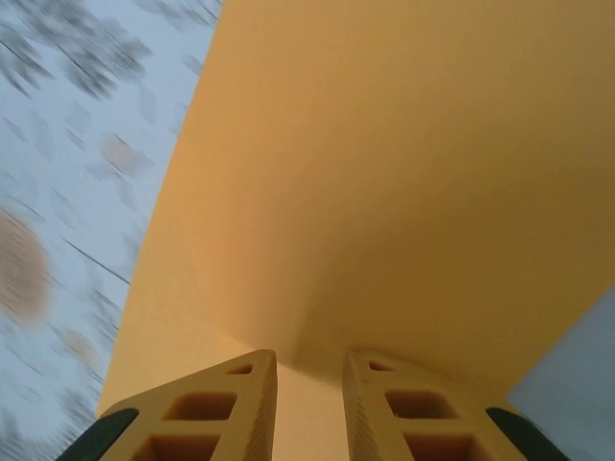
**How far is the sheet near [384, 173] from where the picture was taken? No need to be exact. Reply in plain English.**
Looks like 8 cm.

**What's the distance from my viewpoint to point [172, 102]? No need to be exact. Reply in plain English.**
About 10 cm.

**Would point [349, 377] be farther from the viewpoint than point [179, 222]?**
No.

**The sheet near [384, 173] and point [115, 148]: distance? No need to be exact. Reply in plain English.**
Roughly 8 cm in a straight line.

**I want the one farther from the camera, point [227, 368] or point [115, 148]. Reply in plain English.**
Point [115, 148], by depth.

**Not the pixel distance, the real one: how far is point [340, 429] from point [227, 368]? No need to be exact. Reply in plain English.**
About 4 cm.

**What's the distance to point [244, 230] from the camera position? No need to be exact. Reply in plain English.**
Roughly 10 cm from the viewpoint.

